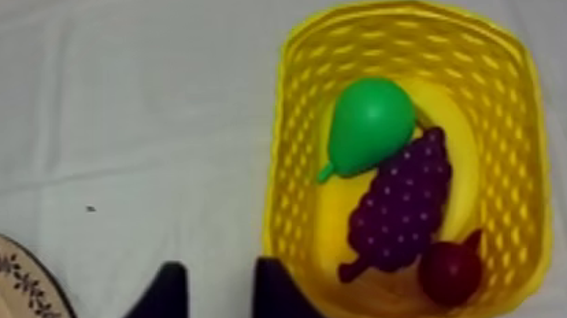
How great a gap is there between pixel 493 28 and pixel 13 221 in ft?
1.43

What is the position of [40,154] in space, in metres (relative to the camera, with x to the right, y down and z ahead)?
(-0.227, -0.004, 0.464)

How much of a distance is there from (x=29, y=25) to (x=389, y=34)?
15.08 inches

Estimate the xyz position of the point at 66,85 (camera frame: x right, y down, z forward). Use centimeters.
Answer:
(-21.1, -7.2, 48.6)

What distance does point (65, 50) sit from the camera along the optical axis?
1.644 feet

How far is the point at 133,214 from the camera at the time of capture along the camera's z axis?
0.43 m

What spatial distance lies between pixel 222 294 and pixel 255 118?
0.15 meters

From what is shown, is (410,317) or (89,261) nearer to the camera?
(410,317)

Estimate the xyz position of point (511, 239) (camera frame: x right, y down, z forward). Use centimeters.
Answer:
(15.8, 5.5, 34.1)

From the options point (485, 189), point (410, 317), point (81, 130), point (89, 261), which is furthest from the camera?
point (81, 130)

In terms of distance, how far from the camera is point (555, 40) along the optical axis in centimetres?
44.8

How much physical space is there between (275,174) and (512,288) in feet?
0.55

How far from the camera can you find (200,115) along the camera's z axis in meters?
0.46

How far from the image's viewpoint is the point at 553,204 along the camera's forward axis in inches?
15.63

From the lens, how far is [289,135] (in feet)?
1.18

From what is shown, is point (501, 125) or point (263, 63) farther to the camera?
point (263, 63)

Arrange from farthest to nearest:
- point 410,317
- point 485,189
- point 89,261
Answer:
point 89,261 > point 485,189 > point 410,317

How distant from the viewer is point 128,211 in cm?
43.4

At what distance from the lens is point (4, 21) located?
528 millimetres

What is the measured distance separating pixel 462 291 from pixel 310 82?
0.19 metres

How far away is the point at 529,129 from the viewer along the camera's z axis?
13.40 inches

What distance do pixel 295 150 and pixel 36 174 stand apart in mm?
253
